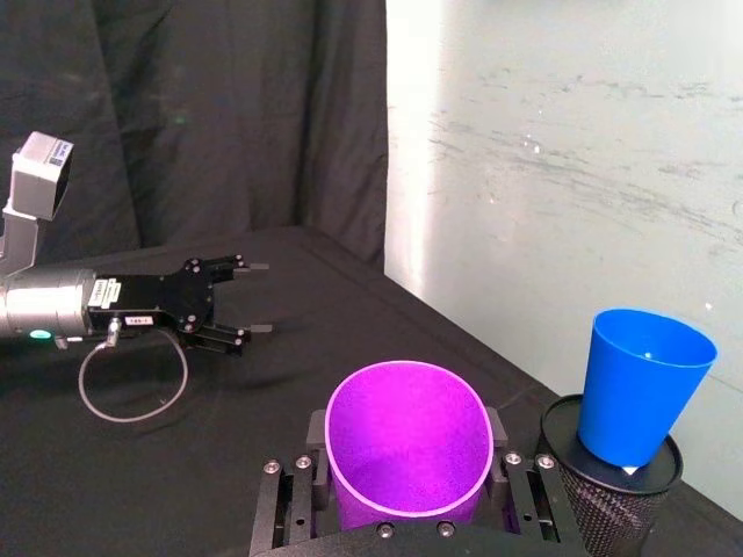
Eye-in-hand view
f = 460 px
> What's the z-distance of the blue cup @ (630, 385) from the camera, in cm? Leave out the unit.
24.7
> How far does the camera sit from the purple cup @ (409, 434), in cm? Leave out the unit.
17.0
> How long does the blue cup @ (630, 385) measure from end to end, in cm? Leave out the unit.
9.6
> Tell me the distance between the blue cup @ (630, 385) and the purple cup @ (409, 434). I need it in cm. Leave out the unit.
14.9
